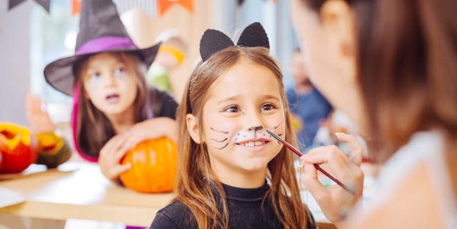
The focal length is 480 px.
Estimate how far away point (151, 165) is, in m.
1.197
